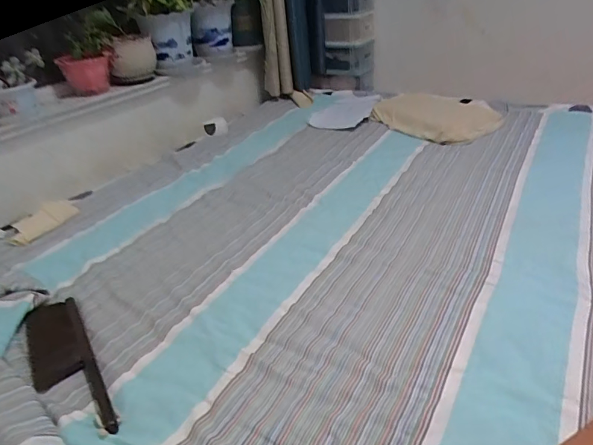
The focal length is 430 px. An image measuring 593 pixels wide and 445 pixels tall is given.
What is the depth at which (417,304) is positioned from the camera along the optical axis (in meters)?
0.78

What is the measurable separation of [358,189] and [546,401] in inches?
30.73

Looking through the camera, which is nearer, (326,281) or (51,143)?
(326,281)

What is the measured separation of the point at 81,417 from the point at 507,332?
682mm

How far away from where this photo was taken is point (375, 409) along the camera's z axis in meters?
0.61

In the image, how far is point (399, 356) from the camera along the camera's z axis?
68.4 cm

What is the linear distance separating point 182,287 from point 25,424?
0.36 meters

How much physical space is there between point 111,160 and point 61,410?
984 mm

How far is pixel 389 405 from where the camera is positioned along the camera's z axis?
0.61 metres

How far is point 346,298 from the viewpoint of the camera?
81.9 cm

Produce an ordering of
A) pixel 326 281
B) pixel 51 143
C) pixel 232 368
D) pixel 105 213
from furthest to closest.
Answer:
1. pixel 51 143
2. pixel 105 213
3. pixel 326 281
4. pixel 232 368

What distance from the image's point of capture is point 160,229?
1076mm

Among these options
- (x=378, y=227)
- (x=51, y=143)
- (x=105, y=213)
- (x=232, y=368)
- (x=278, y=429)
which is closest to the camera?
(x=278, y=429)

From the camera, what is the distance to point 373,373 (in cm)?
66.3

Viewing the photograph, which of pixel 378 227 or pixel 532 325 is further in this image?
pixel 378 227

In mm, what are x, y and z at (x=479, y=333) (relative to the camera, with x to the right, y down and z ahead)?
(304, 184, 713)

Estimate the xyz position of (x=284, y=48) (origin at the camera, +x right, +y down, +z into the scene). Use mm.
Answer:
(-41, -603, 1485)

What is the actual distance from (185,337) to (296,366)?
0.692ft

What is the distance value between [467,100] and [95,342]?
4.850 ft

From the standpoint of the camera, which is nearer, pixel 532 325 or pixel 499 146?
pixel 532 325

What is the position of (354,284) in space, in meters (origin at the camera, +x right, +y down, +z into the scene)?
(0.115, 0.124, 0.849)

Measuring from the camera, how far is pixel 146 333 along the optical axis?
0.78 meters

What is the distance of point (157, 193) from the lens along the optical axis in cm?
127.9
